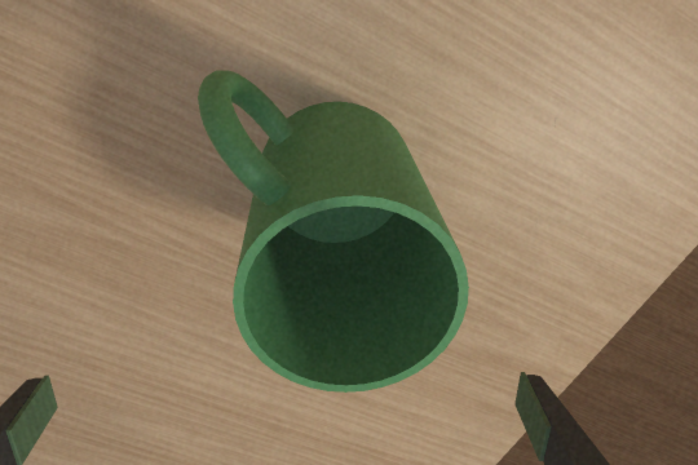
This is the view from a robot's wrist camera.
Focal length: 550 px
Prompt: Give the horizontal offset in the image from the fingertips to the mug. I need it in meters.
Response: right 0.013

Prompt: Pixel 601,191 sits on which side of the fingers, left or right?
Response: right

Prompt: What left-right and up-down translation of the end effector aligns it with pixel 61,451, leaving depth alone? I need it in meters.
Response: left 0.148 / down 0.175

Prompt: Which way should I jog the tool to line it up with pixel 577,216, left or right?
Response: right

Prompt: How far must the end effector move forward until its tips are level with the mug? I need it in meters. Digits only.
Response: 0.127

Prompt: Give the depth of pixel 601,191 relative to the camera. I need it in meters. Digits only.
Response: 0.260

